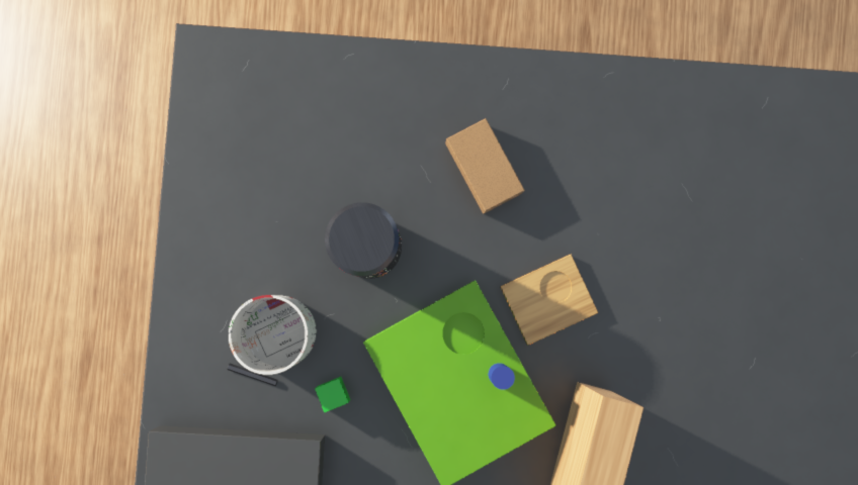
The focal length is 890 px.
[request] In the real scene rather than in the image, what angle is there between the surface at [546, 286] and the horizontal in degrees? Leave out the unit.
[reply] 1
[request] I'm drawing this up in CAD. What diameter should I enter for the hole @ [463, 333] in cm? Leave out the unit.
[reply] 4.1
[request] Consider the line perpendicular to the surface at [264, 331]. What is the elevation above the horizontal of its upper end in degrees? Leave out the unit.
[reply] 90
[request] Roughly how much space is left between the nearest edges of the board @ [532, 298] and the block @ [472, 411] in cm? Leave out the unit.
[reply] 1.6
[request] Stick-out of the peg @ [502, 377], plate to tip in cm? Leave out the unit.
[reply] 3.8
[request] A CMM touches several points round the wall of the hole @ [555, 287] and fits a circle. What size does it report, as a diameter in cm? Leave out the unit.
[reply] 3.3
